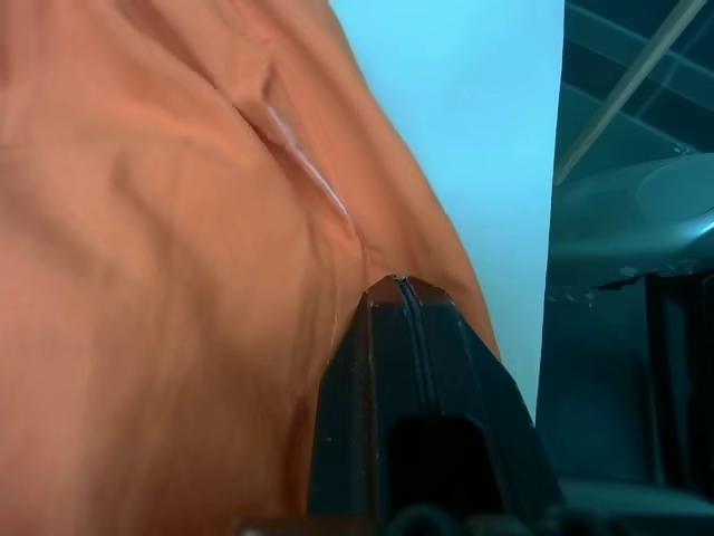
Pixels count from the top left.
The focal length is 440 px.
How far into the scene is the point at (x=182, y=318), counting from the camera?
around 0.079m
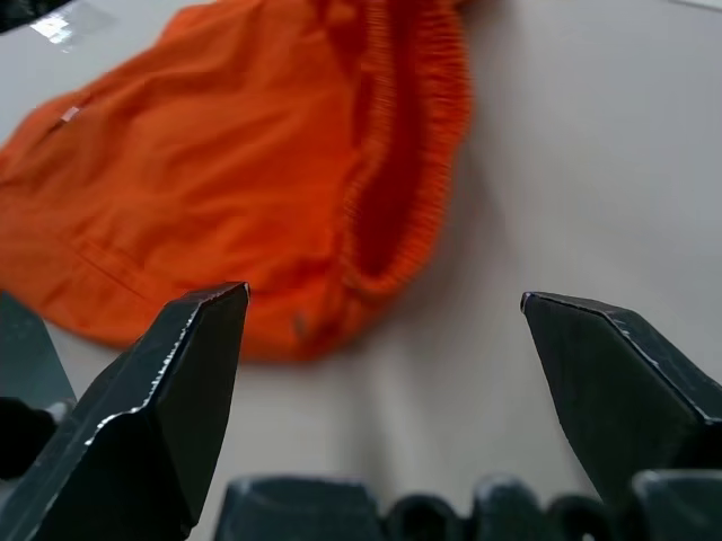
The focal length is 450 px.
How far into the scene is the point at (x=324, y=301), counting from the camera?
around 0.165m
